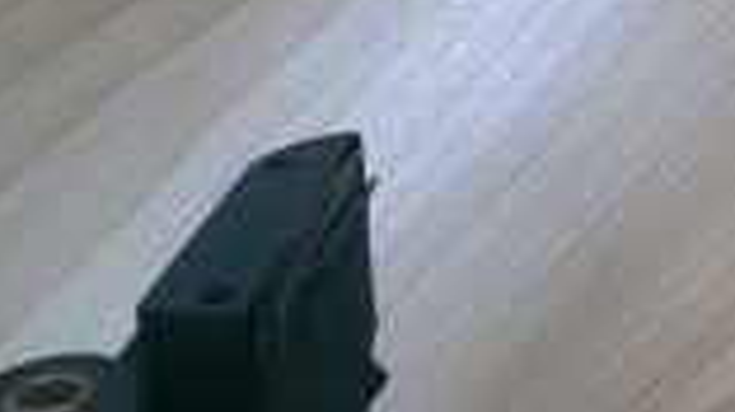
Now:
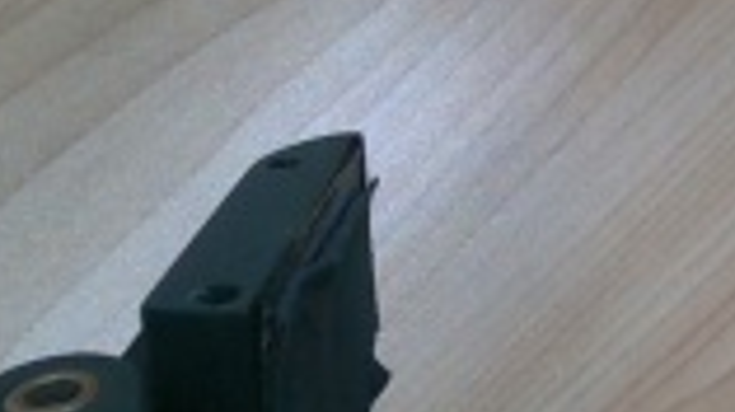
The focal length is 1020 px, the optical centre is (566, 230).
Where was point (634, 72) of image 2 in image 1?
[606, 82]
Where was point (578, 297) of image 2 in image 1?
[542, 334]
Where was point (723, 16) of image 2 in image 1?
[706, 15]
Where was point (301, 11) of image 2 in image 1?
[246, 31]
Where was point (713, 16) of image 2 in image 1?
[695, 15]
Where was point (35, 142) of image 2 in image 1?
out of view
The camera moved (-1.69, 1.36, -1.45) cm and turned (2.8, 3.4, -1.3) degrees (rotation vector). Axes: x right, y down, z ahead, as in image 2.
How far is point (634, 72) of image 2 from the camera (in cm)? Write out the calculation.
Match in image 1: (606, 82)
Lens distortion: small
Corrected for the turn = (606, 82) rotated by (-2.8, -3.4, 1.3) degrees = (548, 133)
Parallax in x = 548 - 634 = -86 px
Pixels from centre = 548 - 566 = -18 px
Depth = (focal length · move right - pixels from centre · move ahead) / parallax = (1020 · (-1.69) - (-18) · (-1.45)) / (-86) = (-1723.8 - 26.1) / (-86) = -1749.9 / (-86) = 20.3 cm
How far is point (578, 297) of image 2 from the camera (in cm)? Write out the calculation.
Match in image 1: (542, 334)
Lens distortion: small
Corrected for the turn = (542, 334) rotated by (-2.8, -3.4, 1.3) degrees = (478, 384)
Parallax in x = 478 - 578 = -100 px
Pixels from centre = 478 - 566 = -88 px
Depth = (focal length · move right - pixels from centre · move ahead) / parallax = (1020 · (-1.69) - (-88) · (-1.45)) / (-100) = (-1723.8 - 127.6) / (-100) = -1851.4 / (-100) = 18.5 cm
